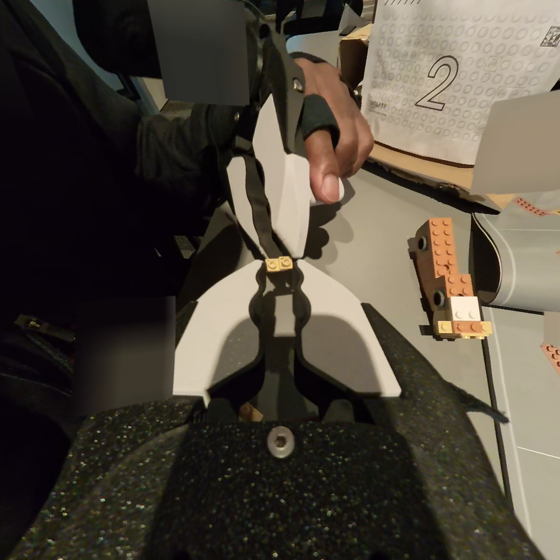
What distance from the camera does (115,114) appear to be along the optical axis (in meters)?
0.270

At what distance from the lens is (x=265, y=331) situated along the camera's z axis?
199 millimetres

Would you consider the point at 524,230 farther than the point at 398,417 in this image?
Yes

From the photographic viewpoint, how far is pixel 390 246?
22.4 centimetres

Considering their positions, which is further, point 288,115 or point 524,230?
point 524,230

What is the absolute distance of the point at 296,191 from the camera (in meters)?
0.128

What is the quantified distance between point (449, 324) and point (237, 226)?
213 millimetres

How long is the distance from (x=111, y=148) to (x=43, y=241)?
5.97 inches

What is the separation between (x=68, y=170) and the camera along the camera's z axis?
0.199 m

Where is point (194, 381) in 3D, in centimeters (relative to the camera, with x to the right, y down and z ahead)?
(-2.4, 2.8, 6.5)

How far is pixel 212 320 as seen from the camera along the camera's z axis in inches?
3.36

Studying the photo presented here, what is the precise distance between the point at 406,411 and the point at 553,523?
0.158 meters

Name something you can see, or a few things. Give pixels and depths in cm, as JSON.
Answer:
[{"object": "tan brick", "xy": [250, 413], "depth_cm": 16.0}, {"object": "grey table", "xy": [363, 218], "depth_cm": 24.5}, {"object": "open instruction booklet", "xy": [530, 263], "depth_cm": 16.2}, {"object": "white numbered paper bag", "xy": [454, 75], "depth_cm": 21.7}]

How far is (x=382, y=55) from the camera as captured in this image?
0.810ft

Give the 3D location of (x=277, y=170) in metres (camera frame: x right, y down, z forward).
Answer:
(-0.001, -0.062, 0.132)

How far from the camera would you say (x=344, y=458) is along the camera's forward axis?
0.047 m

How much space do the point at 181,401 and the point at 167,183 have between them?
312 millimetres

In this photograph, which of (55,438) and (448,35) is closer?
(55,438)
